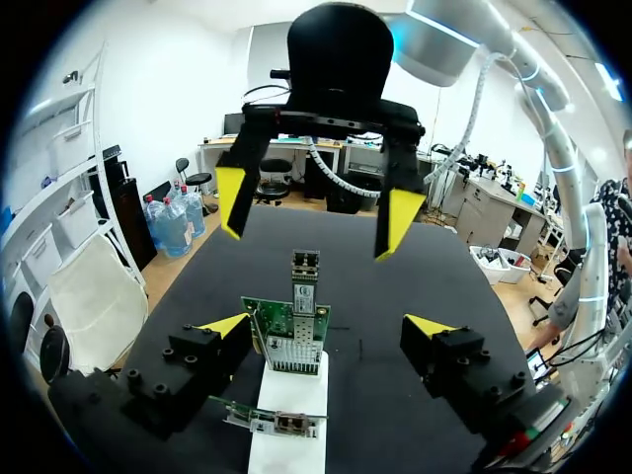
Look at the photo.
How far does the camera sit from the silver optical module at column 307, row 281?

131 millimetres.

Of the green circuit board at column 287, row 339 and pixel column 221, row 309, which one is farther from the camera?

Pixel column 221, row 309.

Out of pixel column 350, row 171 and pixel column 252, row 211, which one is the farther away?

Pixel column 350, row 171.

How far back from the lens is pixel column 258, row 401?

179 millimetres.

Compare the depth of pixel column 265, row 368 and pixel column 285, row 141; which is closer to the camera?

Pixel column 265, row 368.

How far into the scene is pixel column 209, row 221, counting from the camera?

1971 millimetres.

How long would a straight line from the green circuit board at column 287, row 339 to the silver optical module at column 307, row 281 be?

69 millimetres.

